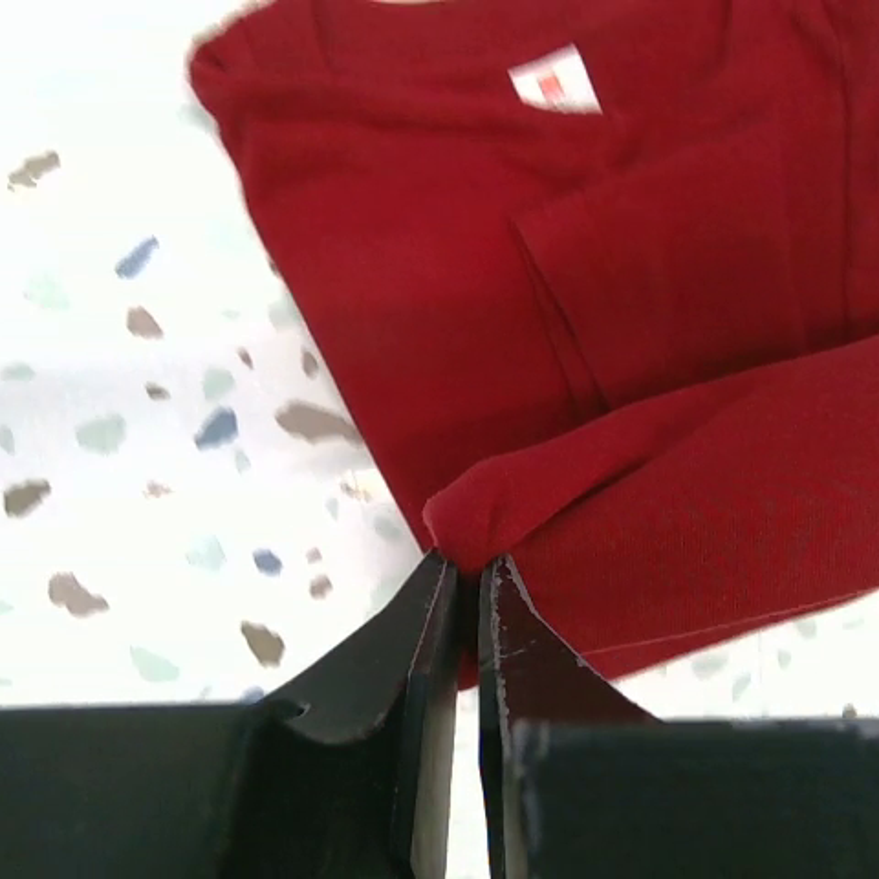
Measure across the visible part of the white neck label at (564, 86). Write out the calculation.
True span ≈ 2.4 cm
Edges: (524, 103), (589, 77)
Span in the image = √((589 − 524)² + (103 − 77)²) = 70 px
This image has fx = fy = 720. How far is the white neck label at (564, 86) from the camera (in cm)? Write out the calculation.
Distance from the camera = focal length × true span / span in the image = 720 × 2.4 / 70 = 24.7 cm
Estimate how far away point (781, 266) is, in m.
0.260
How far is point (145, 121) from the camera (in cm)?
20.9
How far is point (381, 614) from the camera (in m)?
0.103
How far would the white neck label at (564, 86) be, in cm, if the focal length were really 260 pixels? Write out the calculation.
Distance from the camera = focal length × true span / span in the image = 260 × 2.4 / 70 = 8.9 cm
